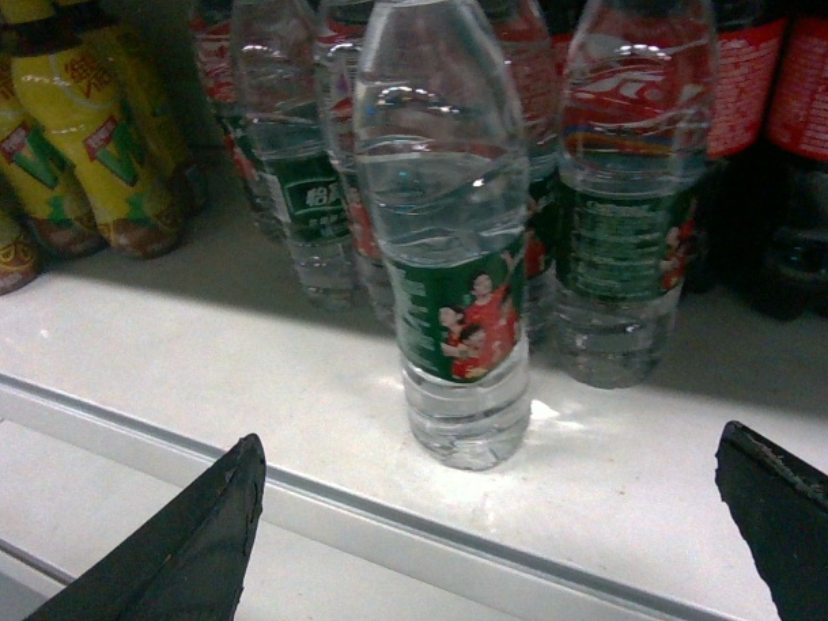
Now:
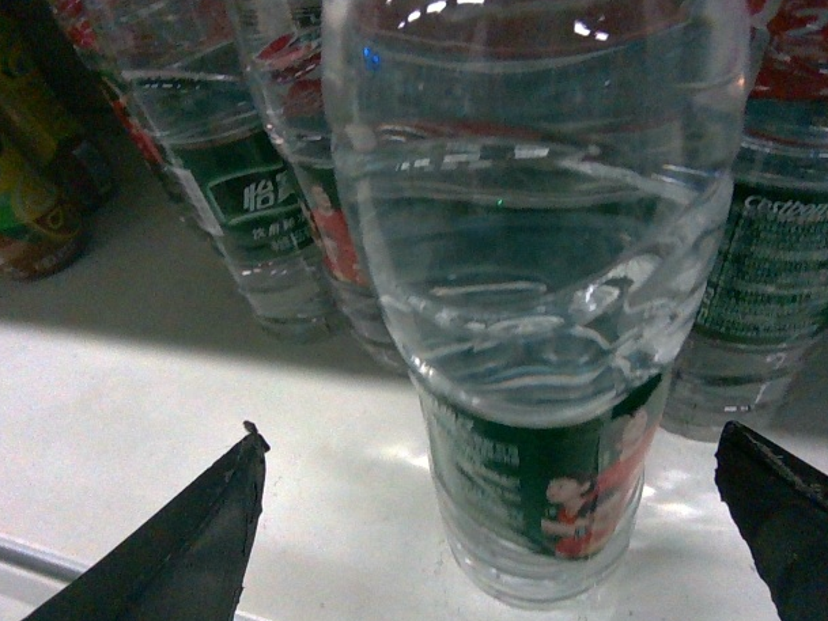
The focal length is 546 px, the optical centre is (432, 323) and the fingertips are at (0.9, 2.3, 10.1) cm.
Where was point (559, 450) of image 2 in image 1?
[444, 286]
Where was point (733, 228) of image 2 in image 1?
[584, 221]
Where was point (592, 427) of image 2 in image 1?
[458, 271]
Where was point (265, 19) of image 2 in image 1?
[335, 89]
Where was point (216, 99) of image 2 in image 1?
[300, 133]
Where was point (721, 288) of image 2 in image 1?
[586, 261]
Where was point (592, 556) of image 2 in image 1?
[475, 382]
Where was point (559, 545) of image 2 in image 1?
[453, 366]
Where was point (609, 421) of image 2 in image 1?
[473, 272]
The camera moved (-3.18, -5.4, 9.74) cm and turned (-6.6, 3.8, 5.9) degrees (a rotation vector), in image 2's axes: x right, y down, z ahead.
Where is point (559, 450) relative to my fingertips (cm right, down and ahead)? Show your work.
In image 1: (444, 286)
Lens distortion: small
Corrected for the turn = (444, 286) rotated by (6.6, -3.8, -5.9) degrees = (400, 223)
Disparity in y = 223 - 450 = -227 px
Pixels from centre = 223 - 323 = -100 px
Depth = (focal length · move down - pixels from centre · move ahead) / disparity = (546 · (-5.4) - (-100) · 9.74) / (-227) = (-2948.4 - (-974)) / (-227) = -1974.4 / (-227) = 8.7 cm
Right of the camera = (x - centre x) · depth / focal length = (559 - 432) · 8.7 / 546 = 2.0 cm
Down from the camera = (y - centre y) · depth / focal length = (450 - 323) · 8.7 / 546 = 2.0 cm
Offset = (right, down, depth) - fingertips = (2.0, 2.0, 8.7) - (0.9, 2.3, 10.1) = (1.1, -0.3, -1.4) cm
Between the fingers? yes
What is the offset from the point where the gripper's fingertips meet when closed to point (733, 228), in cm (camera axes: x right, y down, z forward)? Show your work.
In image 1: (584, 221)
Lens distortion: small
Corrected for the turn = (584, 221) rotated by (6.6, -3.8, -5.9) degrees = (535, 143)
Disparity in x = 535 - 733 = -198 px
Pixels from centre = 535 - 432 = 103 px
Depth = (focal length · move right - pixels from centre · move ahead) / disparity = (546 · (-3.18) - 103 · 9.74) / (-198) = (-1736.28 - 1003.22) / (-198) = -2739.5 / (-198) = 13.8 cm
Right of the camera = (x - centre x) · depth / focal length = (733 - 432) · 13.8 / 546 = 7.6 cm
Down from the camera = (y - centre y) · depth / focal length = (228 - 323) · 13.8 / 546 = -2.4 cm
Offset = (right, down, depth) - fingertips = (7.6, -2.4, 13.8) - (0.9, 2.3, 10.1) = (6.7, -4.7, 3.7) cm
Between the fingers? no
